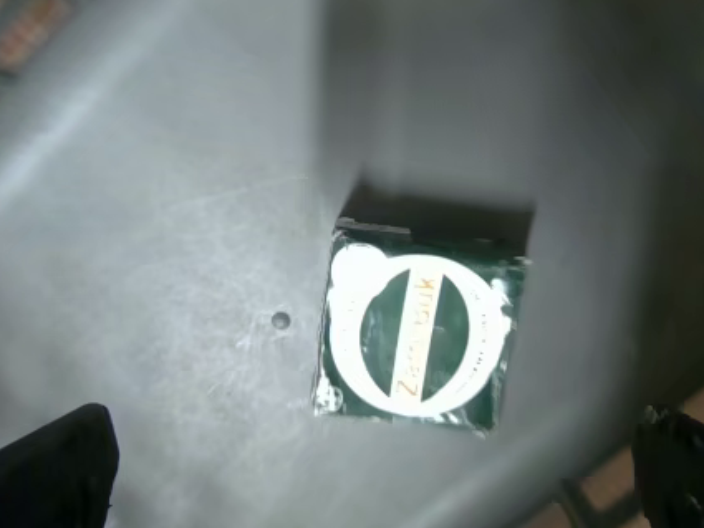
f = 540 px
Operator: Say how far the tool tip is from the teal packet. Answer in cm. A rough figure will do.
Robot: around 8 cm
